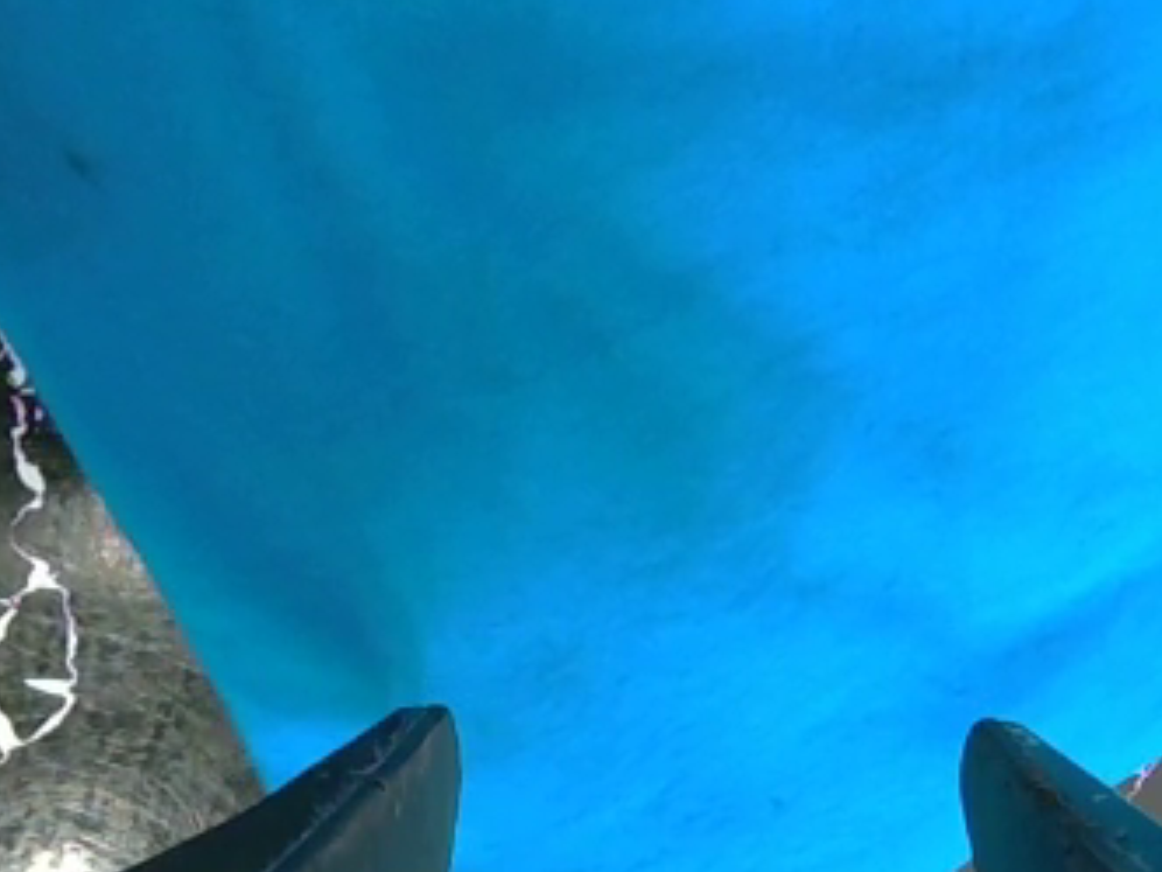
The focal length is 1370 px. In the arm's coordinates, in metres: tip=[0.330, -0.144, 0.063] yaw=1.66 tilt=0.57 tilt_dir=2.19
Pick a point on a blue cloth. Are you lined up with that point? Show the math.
Blue cloth: at (726, 253)
Spot straight below the gripper: (612, 623)
Error right in the image ≈ 0.016 m
Error up in the image ≈ 0.044 m
Image right, in the arm's axes = (cos(yaw), sin(yaw)) = (cos(1.66), sin(1.66)) = (-0.089, 0.996)
Image up, in the arm's axes = (-sin(yaw), cos(yaw)) = (-0.996, -0.089)
Move = error right × image right + error up × image up = 0.016 × (-0.089, 0.996) + 0.044 × (-0.996, -0.089) = (-0.045, 0.012) m
Target = tip + move = (0.330, -0.144) + (-0.045, 0.012) = (0.285, -0.132) m
Length of the move = √((-0.045)² + 0.012²) = 0.047 m
Lined up (within 0.02 m)? 0.047 ≥ 0.02, so no
